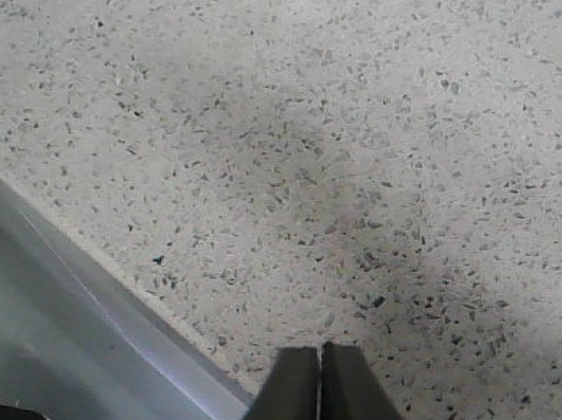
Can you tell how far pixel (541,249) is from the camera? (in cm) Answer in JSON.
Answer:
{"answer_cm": 20.9}
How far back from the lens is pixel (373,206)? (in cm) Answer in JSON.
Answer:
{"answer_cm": 21.7}
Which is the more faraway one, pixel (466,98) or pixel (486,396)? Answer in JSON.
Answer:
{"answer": "pixel (466,98)"}
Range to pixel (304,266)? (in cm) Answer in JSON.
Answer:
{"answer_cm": 20.8}
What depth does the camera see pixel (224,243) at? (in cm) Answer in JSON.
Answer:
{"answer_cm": 21.2}
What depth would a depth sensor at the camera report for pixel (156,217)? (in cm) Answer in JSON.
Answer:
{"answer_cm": 21.6}
